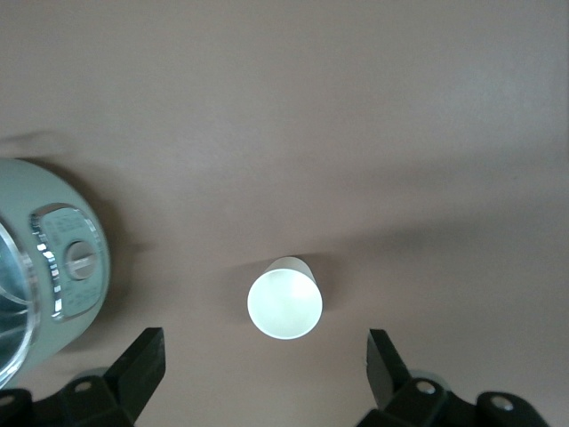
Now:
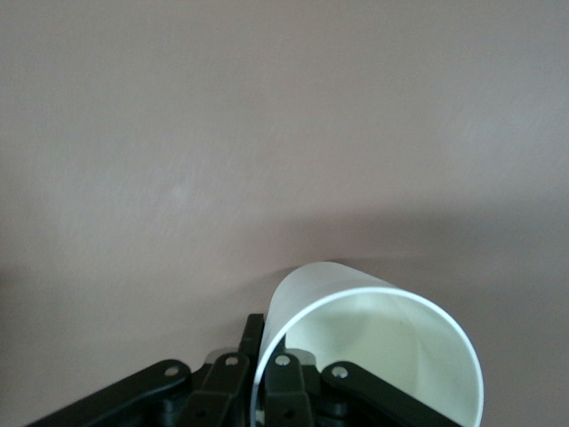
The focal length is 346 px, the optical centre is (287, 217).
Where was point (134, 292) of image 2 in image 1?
[208, 253]
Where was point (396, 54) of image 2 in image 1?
[333, 140]
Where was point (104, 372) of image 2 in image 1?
[195, 289]
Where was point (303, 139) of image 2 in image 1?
[287, 182]
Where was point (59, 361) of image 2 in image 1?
[174, 284]
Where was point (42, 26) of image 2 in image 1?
[158, 124]
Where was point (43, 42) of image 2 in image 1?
[159, 132]
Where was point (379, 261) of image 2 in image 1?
[323, 240]
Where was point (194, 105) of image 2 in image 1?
[234, 164]
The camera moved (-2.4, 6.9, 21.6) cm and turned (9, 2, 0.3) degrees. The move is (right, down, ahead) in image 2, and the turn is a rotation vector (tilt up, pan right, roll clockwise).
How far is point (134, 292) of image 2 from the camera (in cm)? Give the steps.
In image 1: (208, 253)
Lens distortion: small
With the camera's turn undone = (208, 253) rotated by (-9, -2, -0.3) degrees = (193, 310)
Parallax in x = 193 − 134 = 59 px
Pixels from centre = 193 − 287 = -94 px
Depth = (focal length × move right − pixels from centre × move ahead) / parallax = (346 × (-2.4) − (-94) × 21.6) / 59 = (-830.4 − (-2030.4)) / 59 = 1200 / 59 = 20.3 cm
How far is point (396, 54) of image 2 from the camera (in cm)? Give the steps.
In image 1: (333, 140)
Lens distortion: small
With the camera's turn undone = (333, 140) rotated by (-9, -2, -0.3) degrees = (320, 196)
Parallax in y = 196 − 54 = 142 px
Pixels from centre = 196 − 217 = -21 px
Depth = (focal length × move down − pixels from centre × move ahead) / parallax = (346 × 6.9 − (-21) × 21.6) / 142 = (2387.4 − (-453.6)) / 142 = 2841 / 142 = 20.0 cm
